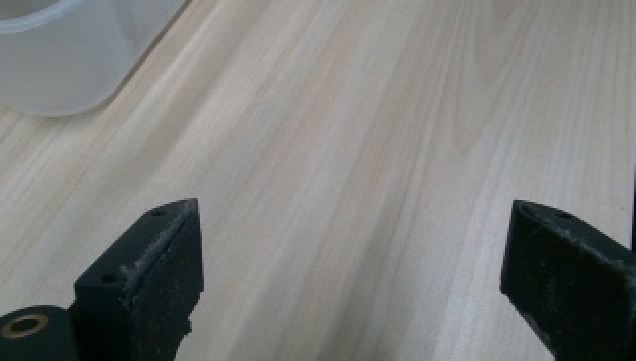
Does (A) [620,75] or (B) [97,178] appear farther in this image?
(A) [620,75]

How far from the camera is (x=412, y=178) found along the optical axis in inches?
6.45

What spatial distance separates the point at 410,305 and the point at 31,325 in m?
0.11

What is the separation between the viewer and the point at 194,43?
0.592 feet

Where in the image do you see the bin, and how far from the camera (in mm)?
(39, 49), 118 mm

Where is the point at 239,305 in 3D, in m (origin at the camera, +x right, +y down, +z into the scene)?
(-0.025, 0.039, 0.136)

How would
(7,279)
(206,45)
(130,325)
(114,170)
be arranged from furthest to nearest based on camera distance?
(206,45) > (114,170) > (7,279) > (130,325)

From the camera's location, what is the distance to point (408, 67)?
0.616ft

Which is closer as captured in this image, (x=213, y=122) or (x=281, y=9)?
(x=213, y=122)

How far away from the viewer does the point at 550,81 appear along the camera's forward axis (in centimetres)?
19.4

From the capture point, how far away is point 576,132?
183 mm

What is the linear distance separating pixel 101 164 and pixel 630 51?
23.6 cm

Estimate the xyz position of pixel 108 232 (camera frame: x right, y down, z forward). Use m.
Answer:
(-0.068, 0.017, 0.141)

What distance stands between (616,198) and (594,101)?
4.7cm

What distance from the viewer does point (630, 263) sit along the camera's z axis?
2.69 inches

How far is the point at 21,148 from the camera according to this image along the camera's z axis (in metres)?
0.15

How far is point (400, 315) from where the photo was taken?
0.14 meters

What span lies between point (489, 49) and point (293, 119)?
97mm
